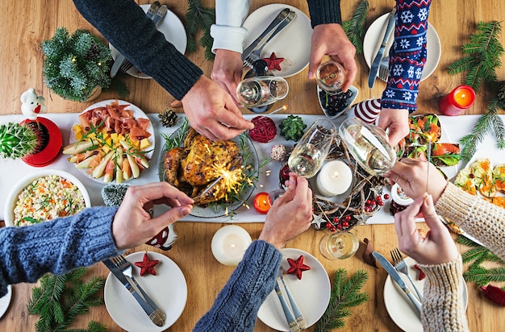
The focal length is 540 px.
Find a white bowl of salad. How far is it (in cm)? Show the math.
Location: (44, 197)
Endpoints: (5, 209), (85, 188)
Size in pixels = √((85 − 5)² + (209 − 188)²) = 83 px
Physical size ≈ 20.0 cm
Depth = focal length × physical size ÷ size in pixels = 540 × 20.0 ÷ 83 = 130.1 cm
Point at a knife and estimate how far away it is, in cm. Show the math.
Location: (381, 50)
Endpoints: (369, 87), (395, 8)
Size in pixels = √((395 − 369)² + (87 − 8)²) = 83 px
Physical size ≈ 21.3 cm
Depth = focal length × physical size ÷ size in pixels = 540 × 21.3 ÷ 83 = 138.6 cm
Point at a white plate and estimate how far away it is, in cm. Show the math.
Location: (135, 115)
Endpoints: (74, 164), (145, 114)
Size in pixels = √((145 − 74)² + (164 − 114)²) = 87 px
Physical size ≈ 21.9 cm
Depth = focal length × physical size ÷ size in pixels = 540 × 21.9 ÷ 87 = 135.9 cm
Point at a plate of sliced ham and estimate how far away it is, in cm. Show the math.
Location: (111, 142)
Endpoints: (63, 153), (153, 130)
Size in pixels = √((153 − 63)² + (153 − 130)²) = 93 px
Physical size ≈ 23.1 cm
Depth = focal length × physical size ÷ size in pixels = 540 × 23.1 ÷ 93 = 134.1 cm
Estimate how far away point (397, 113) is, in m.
1.253
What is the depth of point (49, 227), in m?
1.105
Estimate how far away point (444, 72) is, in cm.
144.8
